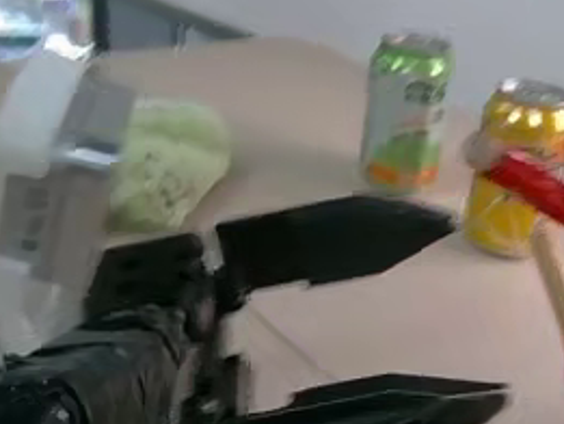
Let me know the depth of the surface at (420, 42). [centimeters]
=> 62.2 cm
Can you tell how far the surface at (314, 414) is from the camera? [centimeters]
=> 21.8 cm
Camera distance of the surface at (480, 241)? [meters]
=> 0.573 m
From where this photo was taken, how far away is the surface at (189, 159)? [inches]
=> 23.0 in
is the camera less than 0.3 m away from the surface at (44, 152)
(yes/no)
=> yes
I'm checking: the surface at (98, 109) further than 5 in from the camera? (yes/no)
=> yes
